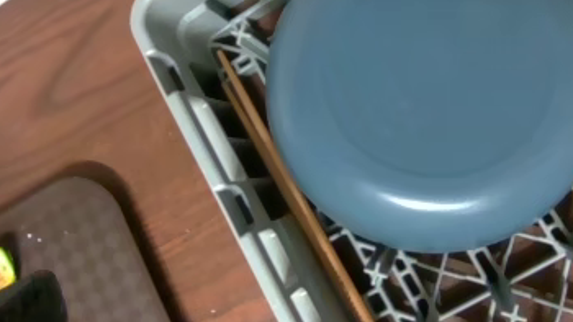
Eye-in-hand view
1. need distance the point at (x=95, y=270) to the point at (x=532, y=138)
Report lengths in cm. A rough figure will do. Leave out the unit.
35
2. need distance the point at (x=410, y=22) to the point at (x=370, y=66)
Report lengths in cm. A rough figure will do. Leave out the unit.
3
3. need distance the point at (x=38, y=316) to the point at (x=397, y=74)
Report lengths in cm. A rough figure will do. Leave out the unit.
21
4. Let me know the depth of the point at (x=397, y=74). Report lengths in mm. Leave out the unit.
270
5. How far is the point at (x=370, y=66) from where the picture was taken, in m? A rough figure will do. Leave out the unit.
0.27
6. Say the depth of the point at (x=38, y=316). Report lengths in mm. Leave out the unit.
94
